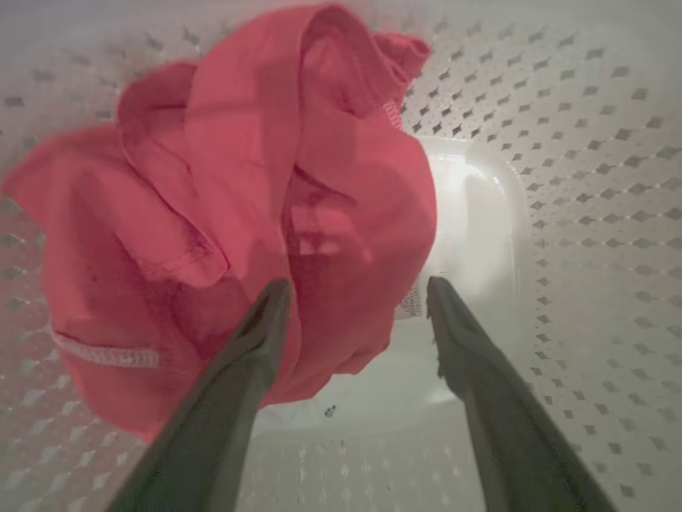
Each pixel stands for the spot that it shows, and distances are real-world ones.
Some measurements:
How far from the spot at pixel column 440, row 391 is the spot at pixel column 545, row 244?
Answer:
4.8 inches
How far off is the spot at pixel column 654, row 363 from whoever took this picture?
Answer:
5.5 inches
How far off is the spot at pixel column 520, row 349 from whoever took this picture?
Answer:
8.8 inches
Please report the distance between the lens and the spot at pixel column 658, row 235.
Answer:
5.2 inches
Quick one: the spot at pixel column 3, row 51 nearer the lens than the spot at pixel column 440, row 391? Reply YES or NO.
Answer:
YES
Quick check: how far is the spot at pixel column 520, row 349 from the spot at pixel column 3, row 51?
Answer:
10.8 inches
